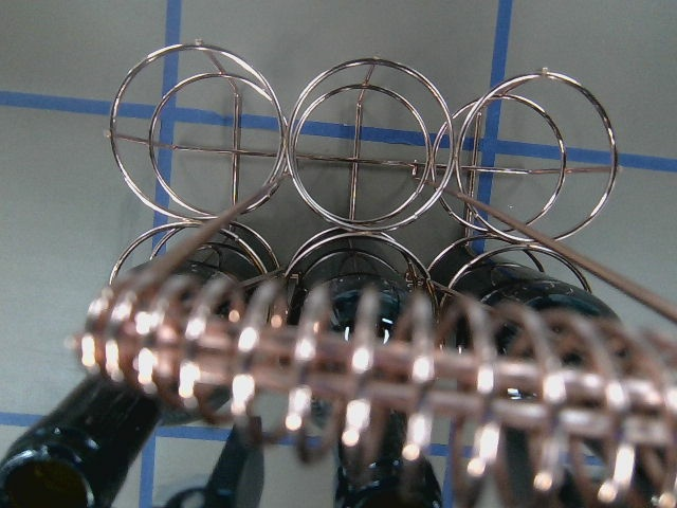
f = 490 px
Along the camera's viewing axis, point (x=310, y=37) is 0.349 meters out.
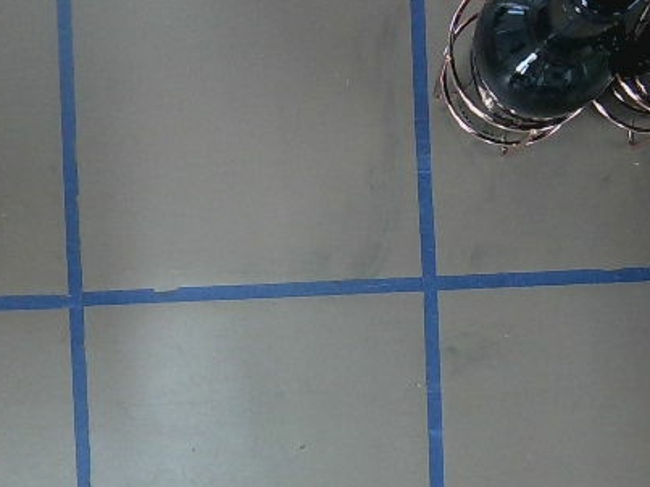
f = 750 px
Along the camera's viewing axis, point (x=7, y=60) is 0.539 meters out.
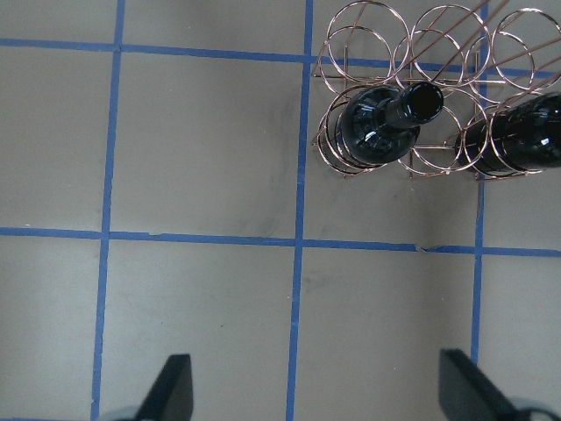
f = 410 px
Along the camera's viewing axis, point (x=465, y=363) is 0.132 meters out.
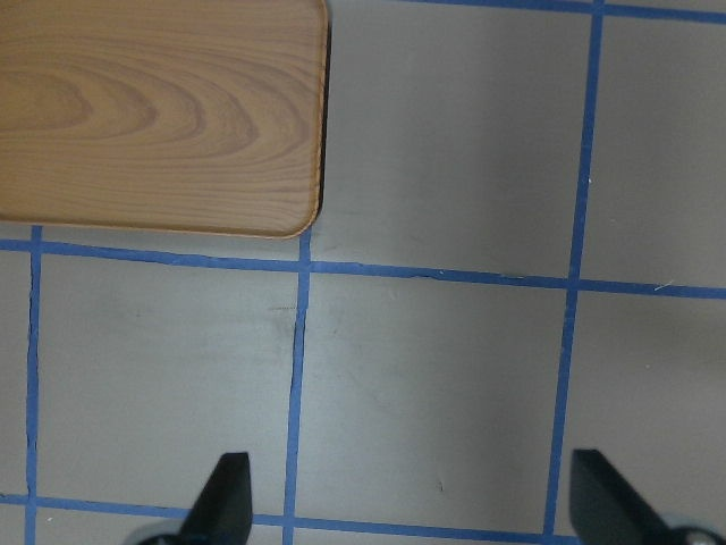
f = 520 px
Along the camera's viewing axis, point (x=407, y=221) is 0.466 meters out.
